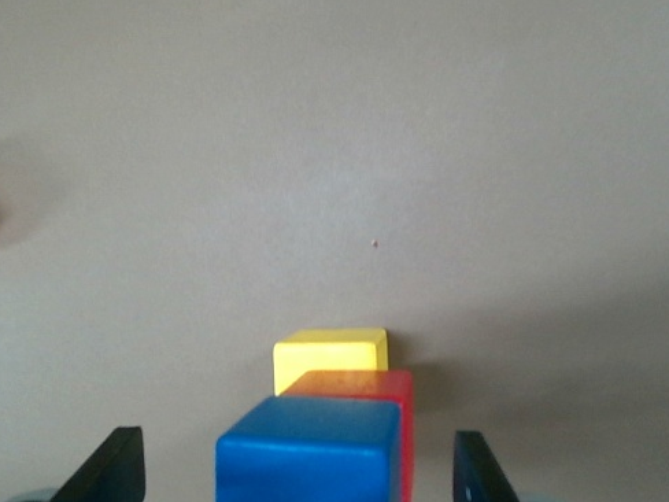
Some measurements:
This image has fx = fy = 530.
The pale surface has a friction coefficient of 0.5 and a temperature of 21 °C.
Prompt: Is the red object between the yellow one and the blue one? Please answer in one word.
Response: Yes

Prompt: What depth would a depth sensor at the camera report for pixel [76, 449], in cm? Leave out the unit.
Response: 33.1

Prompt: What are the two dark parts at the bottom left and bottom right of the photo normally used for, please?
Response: They are gripper fingers, normally used for grasping and holding objects.

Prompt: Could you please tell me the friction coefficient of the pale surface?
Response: The friction coefficient of the pale surface is 0.5.

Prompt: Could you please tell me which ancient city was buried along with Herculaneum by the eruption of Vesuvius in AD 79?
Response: Pompeii

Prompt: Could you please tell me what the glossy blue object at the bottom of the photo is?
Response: A blue block

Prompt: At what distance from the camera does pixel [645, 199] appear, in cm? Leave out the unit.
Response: 26.5

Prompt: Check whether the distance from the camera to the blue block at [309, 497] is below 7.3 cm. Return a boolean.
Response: false

